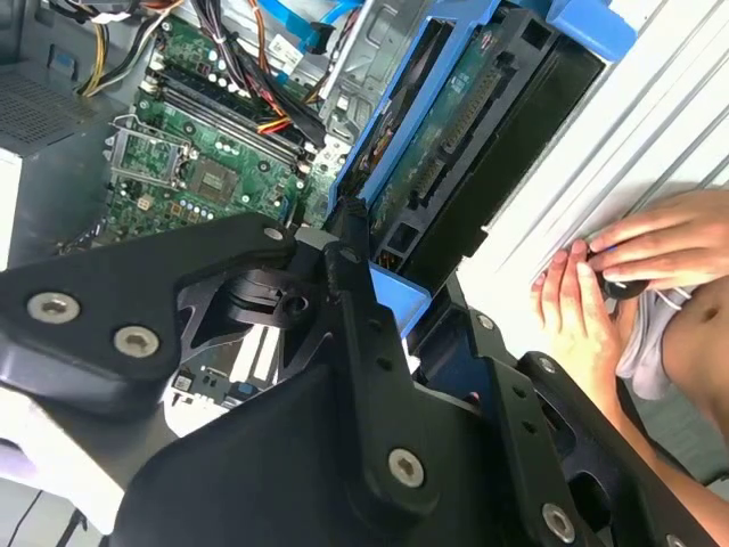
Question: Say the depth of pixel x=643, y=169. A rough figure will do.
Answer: 17 inches

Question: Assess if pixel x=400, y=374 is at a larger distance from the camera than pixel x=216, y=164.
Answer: No

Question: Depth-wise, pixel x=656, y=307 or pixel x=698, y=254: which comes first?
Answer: Pixel x=698, y=254

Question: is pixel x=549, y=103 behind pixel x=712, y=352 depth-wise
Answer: No

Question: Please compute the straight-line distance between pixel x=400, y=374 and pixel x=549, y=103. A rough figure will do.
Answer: 3 inches

